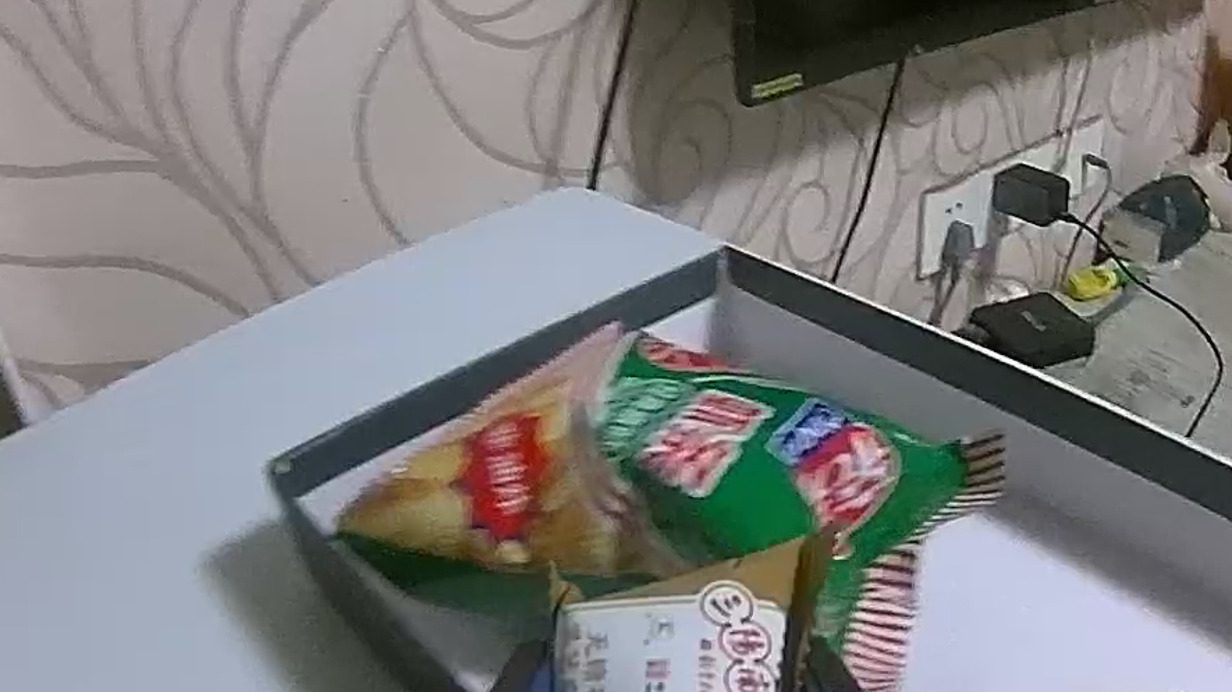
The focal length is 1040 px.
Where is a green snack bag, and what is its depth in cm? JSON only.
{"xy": [737, 465], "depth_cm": 20.3}
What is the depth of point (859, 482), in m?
0.22
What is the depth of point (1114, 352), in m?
0.98
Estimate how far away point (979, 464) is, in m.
0.25
